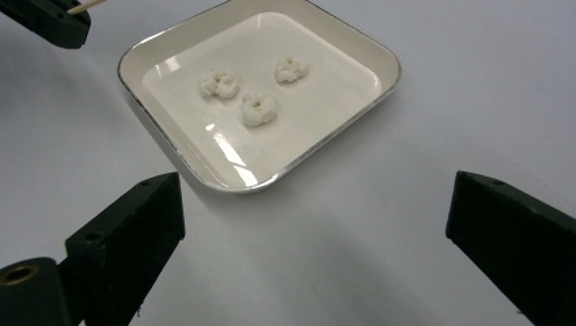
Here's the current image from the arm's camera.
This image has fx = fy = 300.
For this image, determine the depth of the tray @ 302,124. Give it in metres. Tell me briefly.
The z-distance from the camera to the tray @ 302,124 is 0.186 metres.
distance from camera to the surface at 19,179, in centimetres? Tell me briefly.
The camera sees the surface at 19,179 at a depth of 17.2 centimetres.
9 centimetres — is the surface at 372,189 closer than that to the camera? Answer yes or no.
No
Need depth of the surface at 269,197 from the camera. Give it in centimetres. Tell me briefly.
In camera coordinates, the surface at 269,197 has a depth of 16.3 centimetres.
